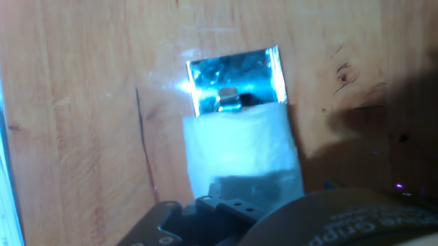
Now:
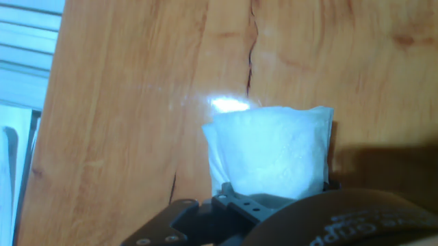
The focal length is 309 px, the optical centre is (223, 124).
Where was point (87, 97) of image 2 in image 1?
[36, 45]
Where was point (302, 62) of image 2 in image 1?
out of view
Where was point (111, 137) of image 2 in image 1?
[69, 74]
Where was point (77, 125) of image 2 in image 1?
[35, 73]
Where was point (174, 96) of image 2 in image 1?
[113, 18]
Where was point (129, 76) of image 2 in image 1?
[68, 14]
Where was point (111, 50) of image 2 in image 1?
out of view
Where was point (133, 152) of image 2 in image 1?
[93, 81]
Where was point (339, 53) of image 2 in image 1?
out of view
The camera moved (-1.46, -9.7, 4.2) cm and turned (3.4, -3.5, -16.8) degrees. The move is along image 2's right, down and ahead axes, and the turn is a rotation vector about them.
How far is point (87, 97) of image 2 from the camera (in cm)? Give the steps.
Same point in image 1: (36, 45)
Lens distortion: small
Corrected for the turn = (36, 45) rotated by (-3.4, 3.5, 16.8) degrees = (90, 21)
Disparity in y = 21 - 97 = -76 px
Pixels from centre = 21 - 124 = -103 px
Depth = (focal length * move down - pixels from centre * move ahead) / disparity = (309 * (-9.7) - (-103) * 4.2) / (-76) = (-2997.3 - (-432.6)) / (-76) = -2564.7 / (-76) = 33.7 cm
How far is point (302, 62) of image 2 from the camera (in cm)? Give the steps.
Same point in image 1: out of view, so can't triangulate
Depth by eye ≈ 30.5 cm
